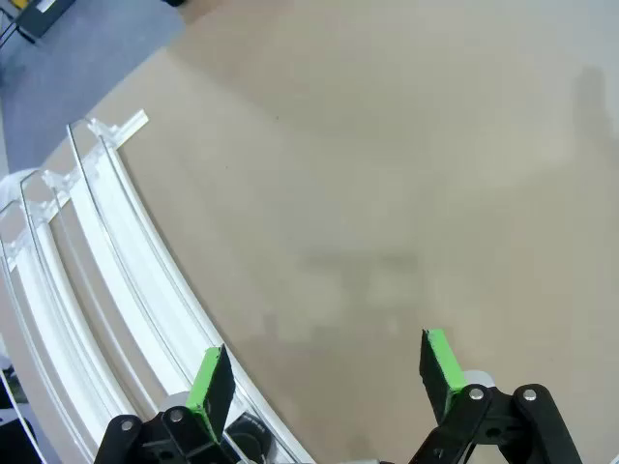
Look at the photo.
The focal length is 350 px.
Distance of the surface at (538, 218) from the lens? Around 229 millimetres
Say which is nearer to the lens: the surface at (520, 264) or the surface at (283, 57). The surface at (520, 264)
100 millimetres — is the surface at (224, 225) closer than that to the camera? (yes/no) No
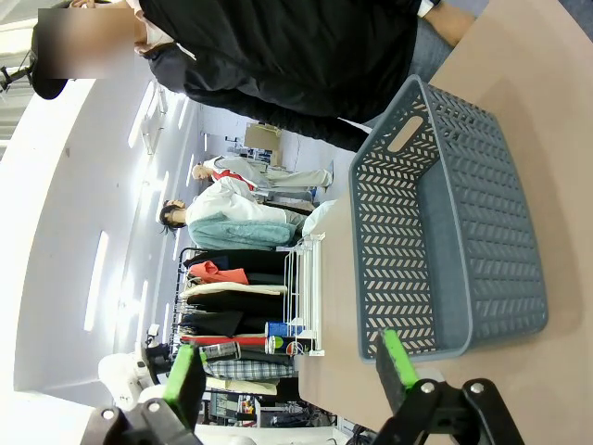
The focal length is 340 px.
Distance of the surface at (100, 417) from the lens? Around 85 millimetres
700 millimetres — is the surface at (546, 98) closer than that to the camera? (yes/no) Yes
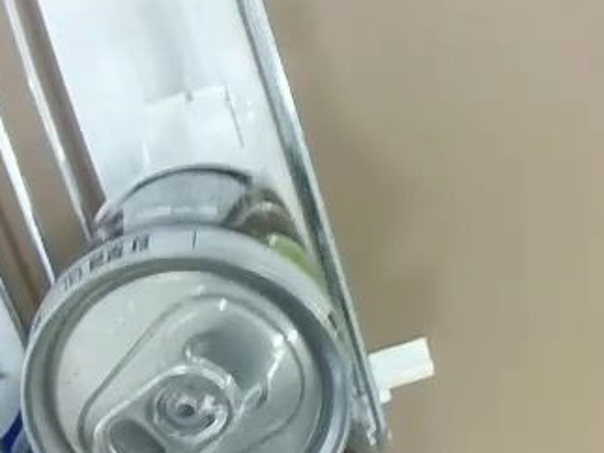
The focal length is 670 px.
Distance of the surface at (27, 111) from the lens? Around 228 millimetres
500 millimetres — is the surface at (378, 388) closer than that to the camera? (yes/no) Yes
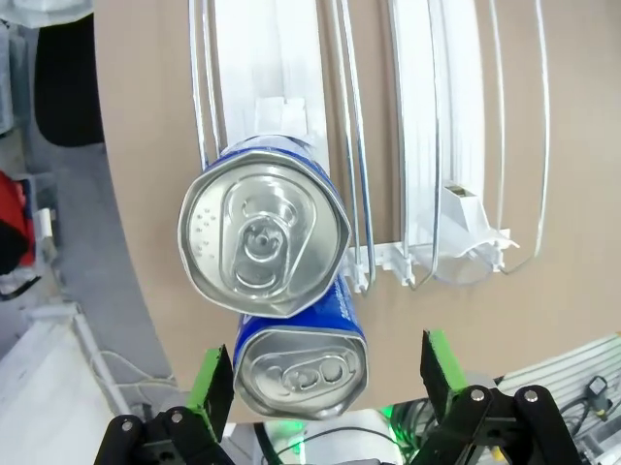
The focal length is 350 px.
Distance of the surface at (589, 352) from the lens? Around 544 millimetres
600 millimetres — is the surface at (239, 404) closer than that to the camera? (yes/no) Yes
